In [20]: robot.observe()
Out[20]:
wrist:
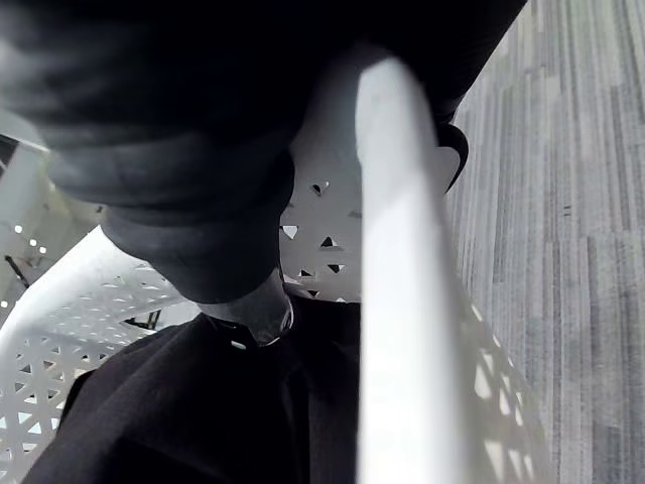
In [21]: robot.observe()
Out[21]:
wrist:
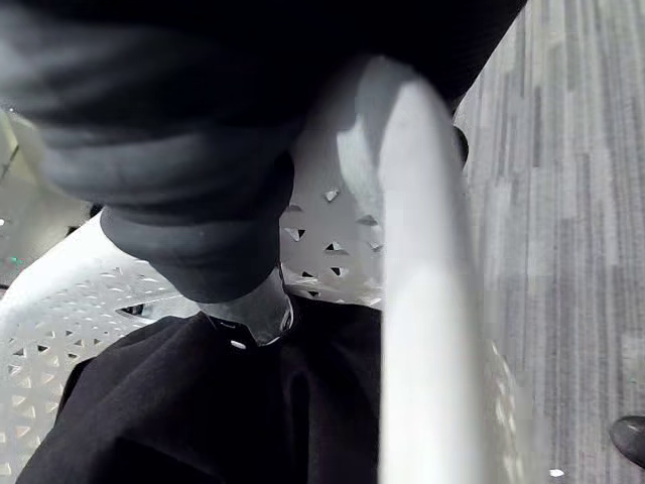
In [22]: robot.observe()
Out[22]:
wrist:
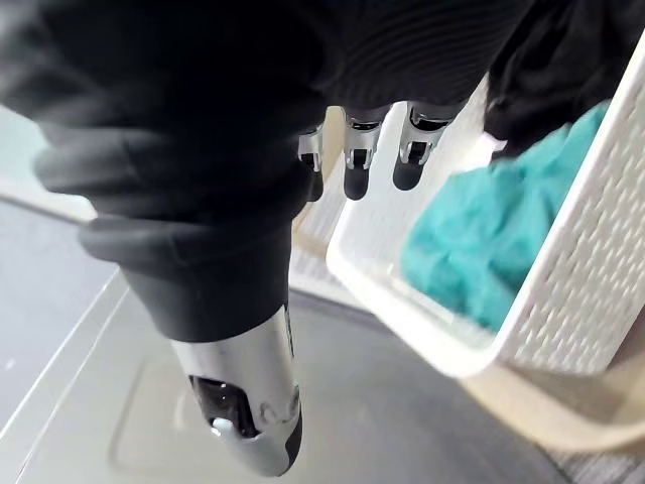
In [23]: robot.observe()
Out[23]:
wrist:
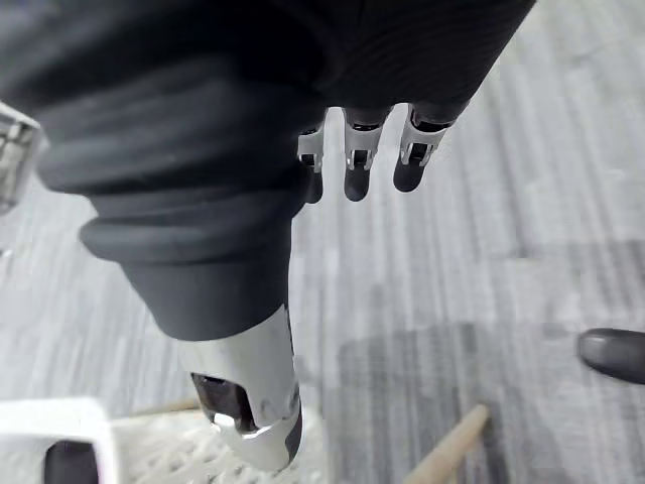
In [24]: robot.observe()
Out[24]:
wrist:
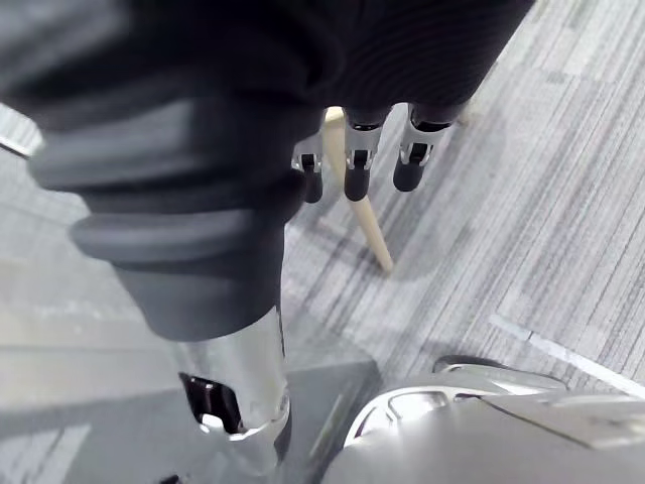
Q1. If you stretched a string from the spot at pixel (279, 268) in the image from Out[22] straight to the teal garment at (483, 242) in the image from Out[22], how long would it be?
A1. ~0.269 meters

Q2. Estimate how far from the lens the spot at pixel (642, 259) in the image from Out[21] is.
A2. ~0.534 meters

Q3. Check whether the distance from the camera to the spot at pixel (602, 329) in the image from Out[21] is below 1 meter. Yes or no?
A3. Yes

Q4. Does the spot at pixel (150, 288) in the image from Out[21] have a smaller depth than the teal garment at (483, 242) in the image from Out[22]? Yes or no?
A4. Yes

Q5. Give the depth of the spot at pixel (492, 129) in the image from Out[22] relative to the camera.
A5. ~0.343 meters

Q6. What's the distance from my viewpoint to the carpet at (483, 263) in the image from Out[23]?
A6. ~0.555 meters

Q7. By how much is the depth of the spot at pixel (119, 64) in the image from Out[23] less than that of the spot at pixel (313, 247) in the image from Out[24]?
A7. 0.654 meters

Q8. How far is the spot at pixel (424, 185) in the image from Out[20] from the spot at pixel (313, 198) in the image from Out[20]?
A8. ~0.030 meters

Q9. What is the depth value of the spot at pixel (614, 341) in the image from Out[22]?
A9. ~0.209 meters

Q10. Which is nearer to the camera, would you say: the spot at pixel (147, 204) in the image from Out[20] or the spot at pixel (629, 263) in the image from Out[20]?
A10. The spot at pixel (147, 204) in the image from Out[20]

